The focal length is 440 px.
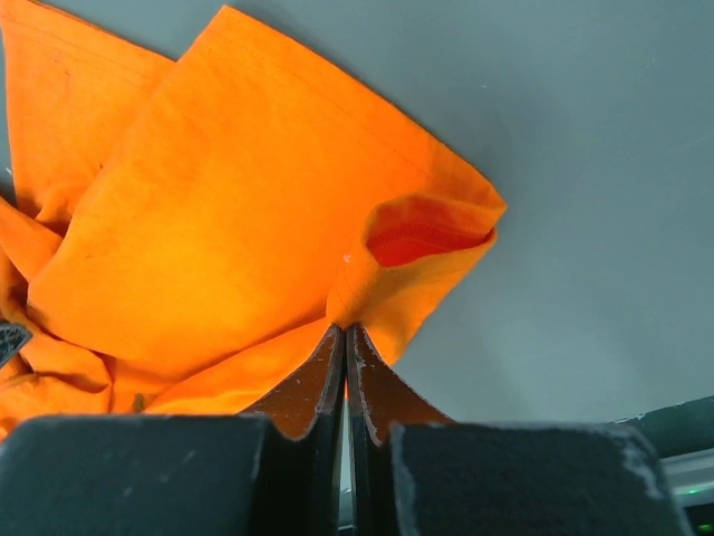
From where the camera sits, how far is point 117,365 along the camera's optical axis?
31.0 cm

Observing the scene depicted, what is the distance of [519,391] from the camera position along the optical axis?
212mm

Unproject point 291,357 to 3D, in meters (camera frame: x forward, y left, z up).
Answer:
(0.237, 0.035, -0.047)

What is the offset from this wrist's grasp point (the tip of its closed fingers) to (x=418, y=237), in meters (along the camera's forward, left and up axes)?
(0.031, -0.029, 0.034)

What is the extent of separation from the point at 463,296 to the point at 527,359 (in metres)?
0.042

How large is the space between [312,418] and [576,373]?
0.167 m

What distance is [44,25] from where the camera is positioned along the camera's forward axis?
243 millimetres

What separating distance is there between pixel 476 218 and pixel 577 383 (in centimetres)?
9.3

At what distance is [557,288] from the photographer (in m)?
0.188

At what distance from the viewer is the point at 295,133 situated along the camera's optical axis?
20.8 cm

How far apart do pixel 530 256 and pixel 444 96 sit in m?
0.076

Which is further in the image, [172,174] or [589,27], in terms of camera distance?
[172,174]

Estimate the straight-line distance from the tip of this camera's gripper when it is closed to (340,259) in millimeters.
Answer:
77

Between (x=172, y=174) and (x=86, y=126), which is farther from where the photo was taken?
(x=86, y=126)

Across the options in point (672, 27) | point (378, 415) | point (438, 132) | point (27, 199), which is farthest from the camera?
point (27, 199)

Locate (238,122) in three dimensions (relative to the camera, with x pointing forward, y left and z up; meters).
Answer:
(0.212, 0.058, 0.073)

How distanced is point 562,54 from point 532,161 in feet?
0.129

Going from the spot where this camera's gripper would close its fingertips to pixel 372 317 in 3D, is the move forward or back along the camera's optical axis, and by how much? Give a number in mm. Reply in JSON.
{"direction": "forward", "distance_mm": 24}

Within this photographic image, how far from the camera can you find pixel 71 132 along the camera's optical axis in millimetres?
264

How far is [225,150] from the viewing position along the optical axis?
0.218 metres

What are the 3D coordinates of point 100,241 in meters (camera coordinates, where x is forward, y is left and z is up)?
(0.247, 0.146, 0.017)

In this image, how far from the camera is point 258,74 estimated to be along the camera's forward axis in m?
0.202

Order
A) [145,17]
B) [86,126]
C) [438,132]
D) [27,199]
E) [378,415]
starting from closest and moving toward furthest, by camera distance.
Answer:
[378,415] < [438,132] < [145,17] < [86,126] < [27,199]

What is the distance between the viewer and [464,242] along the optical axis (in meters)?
0.184

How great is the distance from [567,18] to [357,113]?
3.43 inches

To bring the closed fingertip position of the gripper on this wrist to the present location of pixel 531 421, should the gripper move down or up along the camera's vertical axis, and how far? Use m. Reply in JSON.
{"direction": "down", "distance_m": 0.054}

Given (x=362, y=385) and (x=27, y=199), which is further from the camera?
(x=27, y=199)
